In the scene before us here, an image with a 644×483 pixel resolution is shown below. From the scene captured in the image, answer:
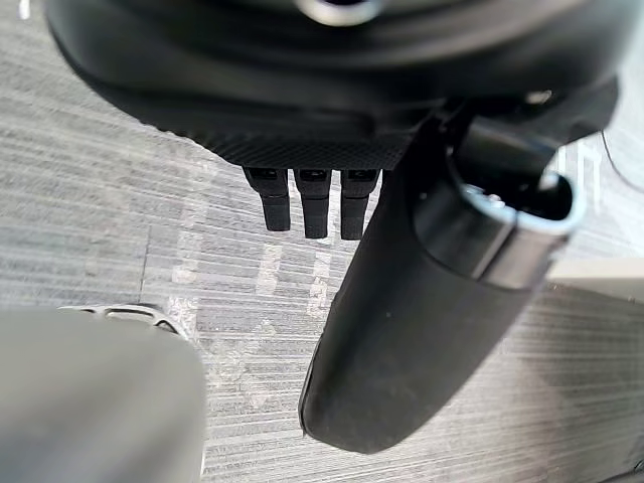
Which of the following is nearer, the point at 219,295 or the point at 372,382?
the point at 372,382

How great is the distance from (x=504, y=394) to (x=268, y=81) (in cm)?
114.1

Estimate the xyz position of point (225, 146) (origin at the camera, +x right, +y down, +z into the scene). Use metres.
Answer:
(-0.025, -0.025, 0.068)

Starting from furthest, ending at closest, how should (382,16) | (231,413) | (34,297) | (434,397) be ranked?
(231,413), (34,297), (434,397), (382,16)

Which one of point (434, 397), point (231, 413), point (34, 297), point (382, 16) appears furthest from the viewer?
point (231, 413)

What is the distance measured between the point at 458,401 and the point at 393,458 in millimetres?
247

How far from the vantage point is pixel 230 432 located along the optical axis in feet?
1.93

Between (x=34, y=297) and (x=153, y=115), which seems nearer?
(x=153, y=115)

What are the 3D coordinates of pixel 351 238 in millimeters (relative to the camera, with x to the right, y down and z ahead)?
(9, -10, 162)

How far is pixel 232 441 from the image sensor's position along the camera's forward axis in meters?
0.59

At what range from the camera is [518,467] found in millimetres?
947

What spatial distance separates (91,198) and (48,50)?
0.26 meters

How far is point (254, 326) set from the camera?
0.62 metres

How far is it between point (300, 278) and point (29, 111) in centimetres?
53.9

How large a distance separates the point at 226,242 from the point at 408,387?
584 mm

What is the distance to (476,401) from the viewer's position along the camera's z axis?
0.88m

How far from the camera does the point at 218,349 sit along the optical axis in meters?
0.58

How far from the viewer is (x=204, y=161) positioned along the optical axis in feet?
1.91

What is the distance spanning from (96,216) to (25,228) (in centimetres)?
9.5

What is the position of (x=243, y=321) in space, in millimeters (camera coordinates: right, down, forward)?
(-189, 133, 607)

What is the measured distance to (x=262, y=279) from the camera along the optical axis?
24.73 inches

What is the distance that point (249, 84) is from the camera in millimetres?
44
